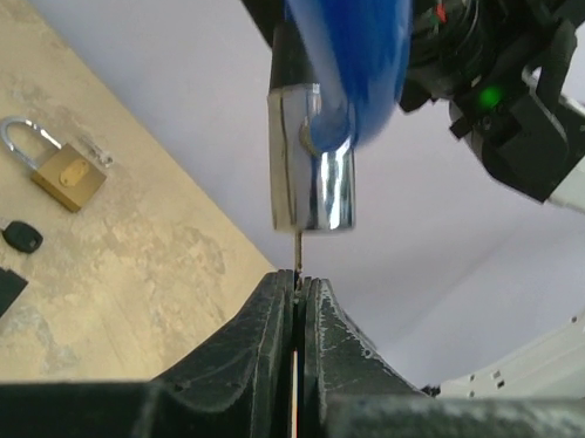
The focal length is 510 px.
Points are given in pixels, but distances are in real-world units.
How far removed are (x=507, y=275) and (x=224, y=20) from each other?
0.538 metres

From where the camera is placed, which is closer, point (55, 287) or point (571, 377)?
point (55, 287)

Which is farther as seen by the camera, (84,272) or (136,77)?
(136,77)

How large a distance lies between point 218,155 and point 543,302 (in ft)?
1.739

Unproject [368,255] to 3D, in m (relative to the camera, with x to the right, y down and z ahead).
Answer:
(0.116, 0.055, 0.761)

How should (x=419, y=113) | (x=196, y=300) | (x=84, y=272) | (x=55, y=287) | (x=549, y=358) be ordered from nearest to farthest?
(x=55, y=287)
(x=84, y=272)
(x=549, y=358)
(x=196, y=300)
(x=419, y=113)

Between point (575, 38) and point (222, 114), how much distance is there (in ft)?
1.705

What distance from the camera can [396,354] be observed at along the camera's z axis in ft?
2.697

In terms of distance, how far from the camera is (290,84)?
0.137 metres

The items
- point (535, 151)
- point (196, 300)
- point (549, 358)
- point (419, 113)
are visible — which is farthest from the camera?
point (419, 113)

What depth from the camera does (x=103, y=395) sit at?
1.34 inches

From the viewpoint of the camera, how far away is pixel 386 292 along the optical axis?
2.561 ft

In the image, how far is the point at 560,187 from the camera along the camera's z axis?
299 millimetres

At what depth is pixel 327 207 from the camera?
0.132m

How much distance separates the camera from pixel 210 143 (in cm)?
72.7

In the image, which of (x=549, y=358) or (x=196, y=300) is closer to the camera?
(x=549, y=358)

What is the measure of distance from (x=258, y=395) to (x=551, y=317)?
2.627 ft

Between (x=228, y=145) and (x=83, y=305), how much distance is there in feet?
1.157

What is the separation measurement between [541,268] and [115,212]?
0.583 m

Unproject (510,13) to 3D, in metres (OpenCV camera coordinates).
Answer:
(0.116, -0.109, 0.257)

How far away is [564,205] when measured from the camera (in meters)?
0.310

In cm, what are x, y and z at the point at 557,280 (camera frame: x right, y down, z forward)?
(39.1, 9.1, 72.3)

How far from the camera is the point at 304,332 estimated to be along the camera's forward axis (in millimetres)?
99
